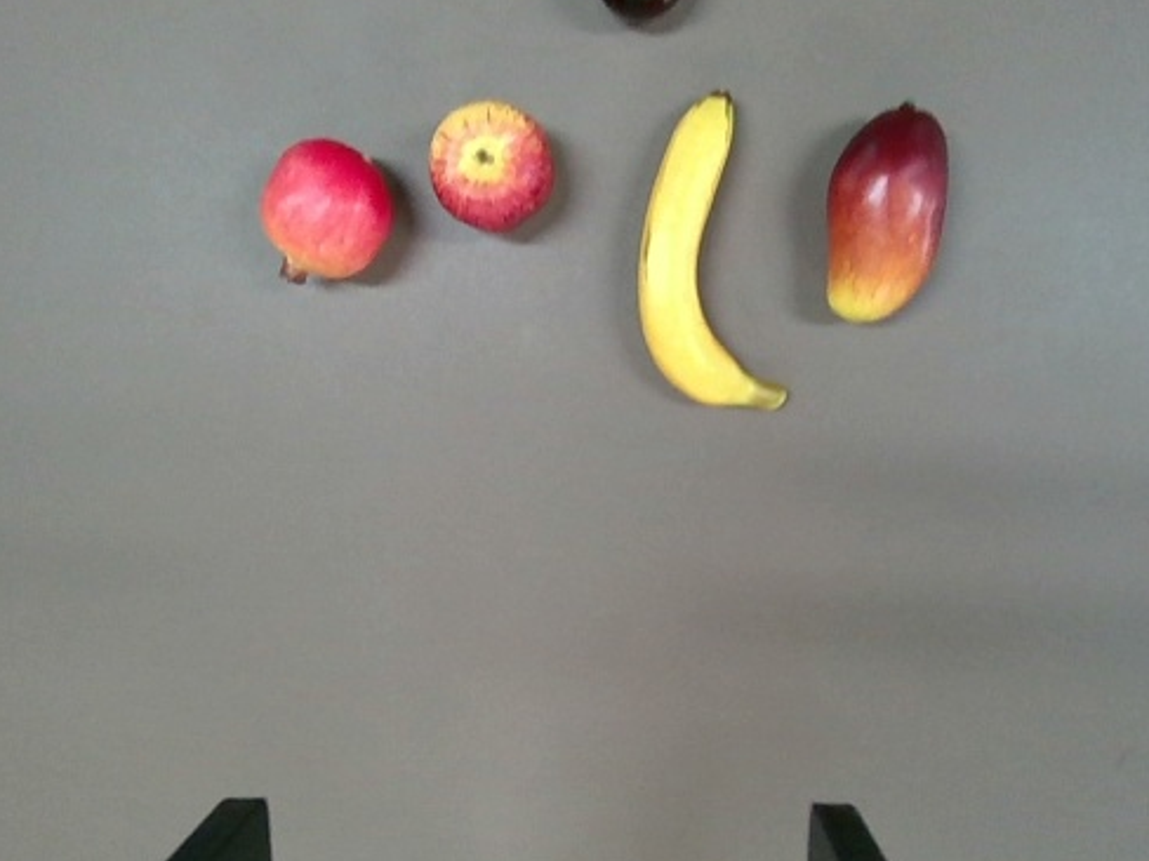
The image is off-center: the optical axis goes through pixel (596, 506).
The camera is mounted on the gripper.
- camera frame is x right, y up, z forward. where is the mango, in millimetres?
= (163, 167, 512)
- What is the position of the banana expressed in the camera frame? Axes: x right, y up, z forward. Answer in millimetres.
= (55, 154, 543)
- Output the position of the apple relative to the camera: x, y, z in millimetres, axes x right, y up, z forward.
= (-58, 194, 517)
